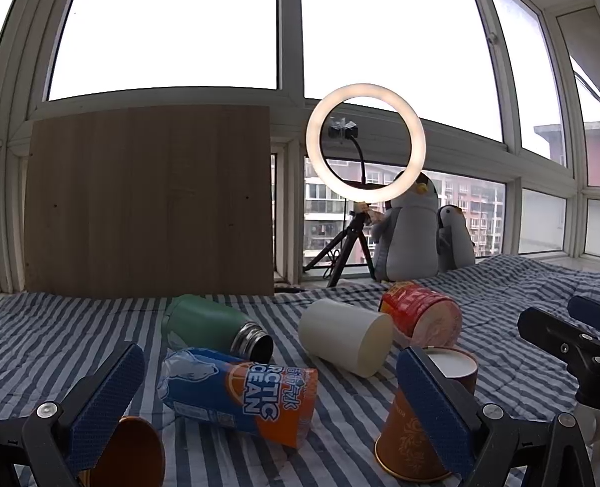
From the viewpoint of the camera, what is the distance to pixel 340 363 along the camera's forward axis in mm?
323

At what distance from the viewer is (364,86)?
1.825ft

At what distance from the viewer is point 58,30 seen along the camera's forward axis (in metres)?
0.463

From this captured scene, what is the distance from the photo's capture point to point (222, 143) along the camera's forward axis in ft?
1.975

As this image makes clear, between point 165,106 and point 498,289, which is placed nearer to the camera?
point 165,106

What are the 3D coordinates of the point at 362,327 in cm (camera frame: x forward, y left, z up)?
(30.9, -6.7, -8.7)

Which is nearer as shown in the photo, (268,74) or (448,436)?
(448,436)

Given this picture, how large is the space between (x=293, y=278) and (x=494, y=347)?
49.1 centimetres

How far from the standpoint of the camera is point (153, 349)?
35.2cm

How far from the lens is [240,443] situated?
20.8 centimetres

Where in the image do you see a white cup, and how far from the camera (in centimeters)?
[345, 335], 31.7 centimeters

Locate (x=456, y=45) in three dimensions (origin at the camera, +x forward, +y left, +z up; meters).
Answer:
(0.883, -0.617, 0.753)

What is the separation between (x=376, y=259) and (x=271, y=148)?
383 millimetres

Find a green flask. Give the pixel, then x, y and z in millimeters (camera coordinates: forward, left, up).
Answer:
(215, 327), at (307, 88, -89)

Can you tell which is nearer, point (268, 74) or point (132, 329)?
point (132, 329)

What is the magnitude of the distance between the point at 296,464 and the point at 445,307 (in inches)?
9.90

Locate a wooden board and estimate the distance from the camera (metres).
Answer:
(150,200), 0.558 metres

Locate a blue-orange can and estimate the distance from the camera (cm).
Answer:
[245, 395], 20.4 cm

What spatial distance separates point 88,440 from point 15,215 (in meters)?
0.778

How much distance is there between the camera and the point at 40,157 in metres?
0.476

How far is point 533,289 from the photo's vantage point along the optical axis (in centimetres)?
56.6
